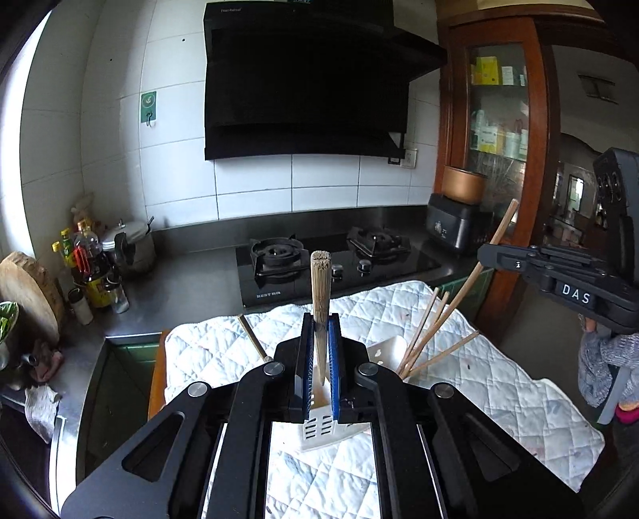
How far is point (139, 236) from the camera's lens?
2.316 feet

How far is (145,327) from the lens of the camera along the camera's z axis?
53.3 centimetres

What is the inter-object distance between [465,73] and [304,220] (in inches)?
47.77

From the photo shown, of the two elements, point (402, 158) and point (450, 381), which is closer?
point (450, 381)

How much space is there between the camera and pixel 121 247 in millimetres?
589

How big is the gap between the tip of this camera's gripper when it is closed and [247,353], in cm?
41.8

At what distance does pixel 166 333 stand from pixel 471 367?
0.734m

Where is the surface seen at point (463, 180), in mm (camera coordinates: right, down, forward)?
(598, -328, 883)

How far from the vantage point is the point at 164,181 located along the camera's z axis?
2.707 feet

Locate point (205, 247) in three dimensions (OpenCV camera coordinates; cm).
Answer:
(-50.5, -4.7, 98.0)

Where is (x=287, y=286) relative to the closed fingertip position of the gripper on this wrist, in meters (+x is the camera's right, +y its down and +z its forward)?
(-0.108, 0.053, 0.633)

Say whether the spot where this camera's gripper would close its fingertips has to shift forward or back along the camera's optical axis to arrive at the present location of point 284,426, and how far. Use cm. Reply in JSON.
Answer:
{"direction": "forward", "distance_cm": 20.3}

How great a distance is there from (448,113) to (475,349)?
1.234m

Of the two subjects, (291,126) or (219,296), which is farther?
(291,126)

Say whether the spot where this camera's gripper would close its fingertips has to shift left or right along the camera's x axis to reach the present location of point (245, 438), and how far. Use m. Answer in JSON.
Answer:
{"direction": "left", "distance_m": 0.020}

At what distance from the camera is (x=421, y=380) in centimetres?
41.7

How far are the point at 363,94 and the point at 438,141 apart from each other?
599 millimetres

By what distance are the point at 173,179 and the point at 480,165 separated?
1476 millimetres

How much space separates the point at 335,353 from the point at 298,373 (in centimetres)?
1.7

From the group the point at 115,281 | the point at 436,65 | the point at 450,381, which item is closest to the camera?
the point at 450,381

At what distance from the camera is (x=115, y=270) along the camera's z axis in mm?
568

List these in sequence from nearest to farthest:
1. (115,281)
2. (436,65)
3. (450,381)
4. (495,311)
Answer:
(450,381), (115,281), (436,65), (495,311)

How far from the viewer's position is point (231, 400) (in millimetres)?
69

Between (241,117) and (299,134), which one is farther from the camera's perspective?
(299,134)

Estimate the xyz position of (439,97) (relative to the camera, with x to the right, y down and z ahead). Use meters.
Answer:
(0.670, -0.923, 1.078)

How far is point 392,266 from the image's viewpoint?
894 millimetres

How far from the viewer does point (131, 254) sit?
65.3 centimetres
